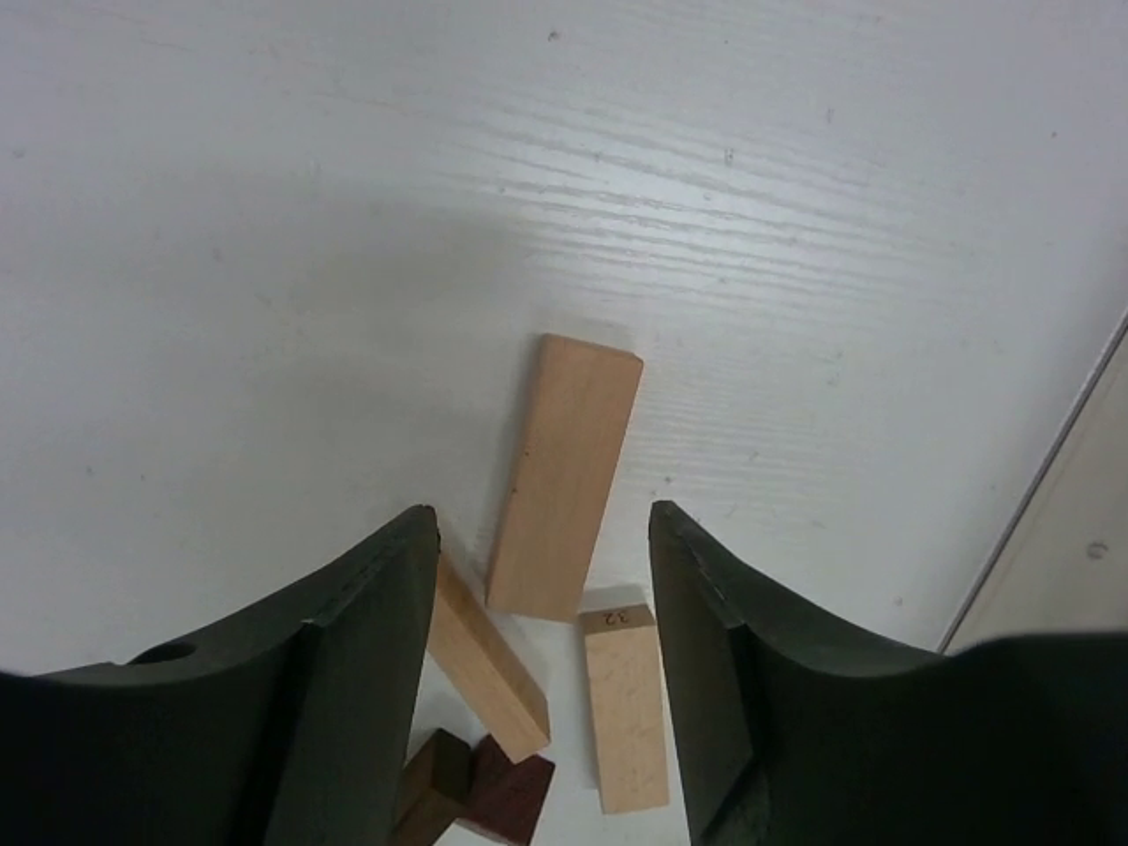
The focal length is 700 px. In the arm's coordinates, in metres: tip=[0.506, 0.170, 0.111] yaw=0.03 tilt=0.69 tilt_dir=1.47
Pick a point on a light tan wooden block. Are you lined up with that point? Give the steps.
Light tan wooden block: at (586, 386)
Where the gripper would land if lowered vertically: (528, 450)
Error right in the image ~ 0.018 m
Error up in the image ~ 0.019 m
Image right, in the arm's axes = (cos(yaw), sin(yaw)) = (cos(0.03), sin(0.03)) = (1.000, 0.030)
Image up, in the arm's axes = (-sin(yaw), cos(yaw)) = (-0.030, 1.000)
Move = error right * image right + error up * image up = 0.018 * (1.000, 0.030) + 0.019 * (-0.030, 1.000) = (0.017, 0.020) m
New position = tip + move = (0.506, 0.170) + (0.017, 0.020) = (0.523, 0.190) m
Distance to move = sqrt(0.017**2 + 0.020**2) = 0.026 m
Lined up (within 0.02 m)? 0.026 >= 0.02, so no
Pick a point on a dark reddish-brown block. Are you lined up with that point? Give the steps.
Dark reddish-brown block: at (506, 792)
Where the gripper would land if lowered vertically: (528, 450)
Error right in the image ~ -0.010 m
Error up in the image ~ -0.127 m
Image right, in the arm's axes = (cos(yaw), sin(yaw)) = (cos(0.03), sin(0.03)) = (1.000, 0.030)
Image up, in the arm's axes = (-sin(yaw), cos(yaw)) = (-0.030, 1.000)
Move = error right * image right + error up * image up = -0.010 * (1.000, 0.030) + (-0.127) * (-0.030, 1.000) = (-0.006, -0.127) m
New position = tip + move = (0.506, 0.170) + (-0.006, -0.127) = (0.500, 0.043) m
Distance to move = sqrt((-0.006)**2 + (-0.127)**2) = 0.127 m
Lined up (within 0.02 m)? 0.127 >= 0.02, so no
